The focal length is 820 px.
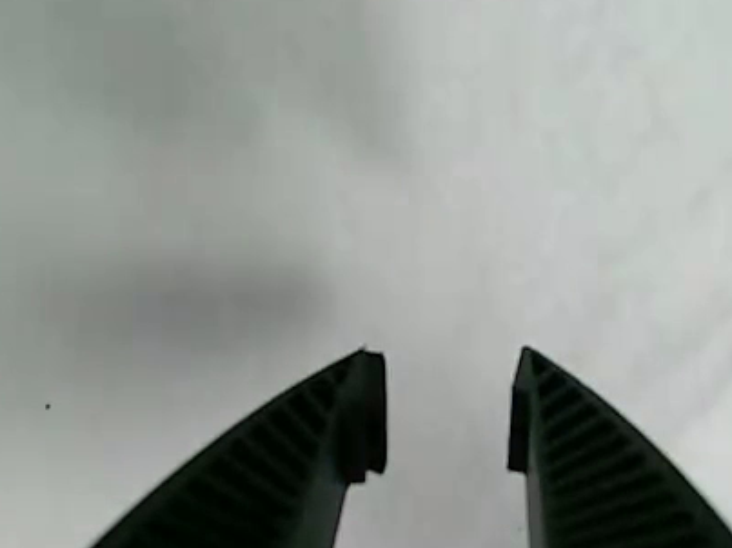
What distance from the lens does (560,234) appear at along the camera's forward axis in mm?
155

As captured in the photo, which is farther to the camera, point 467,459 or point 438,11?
point 467,459

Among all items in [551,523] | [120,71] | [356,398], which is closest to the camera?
[551,523]

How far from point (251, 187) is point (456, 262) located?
4.2cm

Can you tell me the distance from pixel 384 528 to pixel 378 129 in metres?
0.091

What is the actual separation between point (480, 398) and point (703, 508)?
3.10 inches

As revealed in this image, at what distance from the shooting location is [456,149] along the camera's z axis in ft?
0.493

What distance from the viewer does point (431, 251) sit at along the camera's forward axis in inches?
6.24

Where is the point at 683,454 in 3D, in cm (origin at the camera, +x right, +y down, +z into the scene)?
(6.8, 3.8, 17.1)

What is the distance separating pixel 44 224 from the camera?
0.164 metres

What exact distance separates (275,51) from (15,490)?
0.115 m

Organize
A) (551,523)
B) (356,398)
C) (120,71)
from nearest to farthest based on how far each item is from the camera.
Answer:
(551,523) → (356,398) → (120,71)

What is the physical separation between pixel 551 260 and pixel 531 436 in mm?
55

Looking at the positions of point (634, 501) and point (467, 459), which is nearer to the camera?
point (634, 501)

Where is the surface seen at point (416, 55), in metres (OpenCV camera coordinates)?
(0.009, -0.039, 0.144)

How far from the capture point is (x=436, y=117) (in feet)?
0.486

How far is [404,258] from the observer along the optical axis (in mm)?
160

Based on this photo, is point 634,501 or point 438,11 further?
point 438,11

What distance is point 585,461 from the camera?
0.103 metres

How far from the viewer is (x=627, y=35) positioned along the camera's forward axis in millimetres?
140

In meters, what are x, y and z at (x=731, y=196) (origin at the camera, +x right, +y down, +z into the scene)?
(0.068, -0.014, 0.149)

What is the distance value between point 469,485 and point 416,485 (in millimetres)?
12

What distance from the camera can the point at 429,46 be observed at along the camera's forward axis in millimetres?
144
